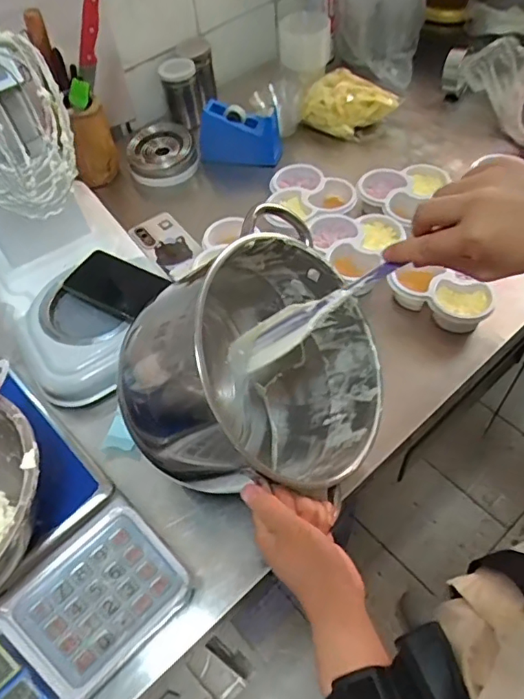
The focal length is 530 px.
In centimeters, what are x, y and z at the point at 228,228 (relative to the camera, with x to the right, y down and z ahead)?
(-5.0, -18.2, 80.0)

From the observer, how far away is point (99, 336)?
2.284ft

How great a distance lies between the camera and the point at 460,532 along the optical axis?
1291 millimetres

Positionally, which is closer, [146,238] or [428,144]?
[146,238]

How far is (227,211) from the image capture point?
3.126 ft

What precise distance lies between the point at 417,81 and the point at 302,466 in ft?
2.68

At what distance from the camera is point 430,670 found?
1.176 ft

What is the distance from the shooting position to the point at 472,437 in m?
1.40

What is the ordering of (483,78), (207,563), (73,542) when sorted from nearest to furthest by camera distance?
(73,542)
(207,563)
(483,78)

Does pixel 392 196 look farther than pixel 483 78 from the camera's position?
No

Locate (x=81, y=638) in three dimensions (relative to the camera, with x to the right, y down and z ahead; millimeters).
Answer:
(-159, 255, 469)

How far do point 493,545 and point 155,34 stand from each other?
1344mm

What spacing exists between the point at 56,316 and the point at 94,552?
0.35m

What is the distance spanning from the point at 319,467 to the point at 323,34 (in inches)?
31.39

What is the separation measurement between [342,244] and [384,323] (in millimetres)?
128

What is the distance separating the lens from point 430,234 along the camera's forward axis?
1.287 feet

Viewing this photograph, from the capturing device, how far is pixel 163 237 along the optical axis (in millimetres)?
828

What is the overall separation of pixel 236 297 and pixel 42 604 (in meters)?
0.35

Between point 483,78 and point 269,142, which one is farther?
point 483,78

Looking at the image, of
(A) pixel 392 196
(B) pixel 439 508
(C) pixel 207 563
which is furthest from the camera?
(B) pixel 439 508

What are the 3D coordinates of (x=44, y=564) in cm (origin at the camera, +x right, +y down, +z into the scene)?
(-19.3, 19.1, 47.3)

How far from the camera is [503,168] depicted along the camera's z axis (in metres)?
0.37

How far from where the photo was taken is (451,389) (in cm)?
67.1
